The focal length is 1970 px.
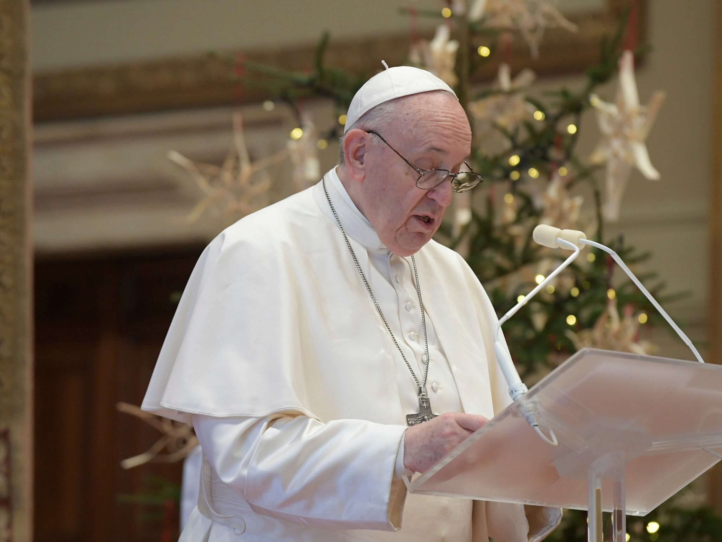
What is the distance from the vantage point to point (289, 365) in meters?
4.29

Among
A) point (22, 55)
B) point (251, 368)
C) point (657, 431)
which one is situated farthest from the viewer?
point (22, 55)

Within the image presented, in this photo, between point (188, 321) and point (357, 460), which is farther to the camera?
point (188, 321)

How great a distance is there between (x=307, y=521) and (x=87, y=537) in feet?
30.4

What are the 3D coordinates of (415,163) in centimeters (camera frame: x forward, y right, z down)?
(455, 13, -25)

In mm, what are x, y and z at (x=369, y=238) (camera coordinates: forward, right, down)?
(4945, 21, -81)

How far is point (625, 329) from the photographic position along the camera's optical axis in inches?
295

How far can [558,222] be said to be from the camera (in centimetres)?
801

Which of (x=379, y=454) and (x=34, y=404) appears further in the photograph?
(x=34, y=404)

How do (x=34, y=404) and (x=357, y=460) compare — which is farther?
(x=34, y=404)

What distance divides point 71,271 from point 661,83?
4.69 meters

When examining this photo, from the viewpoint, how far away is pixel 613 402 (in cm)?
323

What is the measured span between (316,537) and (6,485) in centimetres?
242

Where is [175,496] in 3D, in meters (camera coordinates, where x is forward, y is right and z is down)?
(8.24, -0.78, 0.94)

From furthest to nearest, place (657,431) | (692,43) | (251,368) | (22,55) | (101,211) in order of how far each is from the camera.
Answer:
1. (101,211)
2. (692,43)
3. (22,55)
4. (251,368)
5. (657,431)

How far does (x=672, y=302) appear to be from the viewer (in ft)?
35.2

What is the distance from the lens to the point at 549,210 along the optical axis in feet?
26.3

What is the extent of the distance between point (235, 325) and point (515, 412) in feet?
4.41

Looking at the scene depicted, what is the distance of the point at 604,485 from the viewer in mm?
3858

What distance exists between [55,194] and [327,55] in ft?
7.42

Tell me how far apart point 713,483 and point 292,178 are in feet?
10.6

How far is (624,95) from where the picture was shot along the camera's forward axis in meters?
8.01

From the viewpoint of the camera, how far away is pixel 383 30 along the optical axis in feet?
39.8
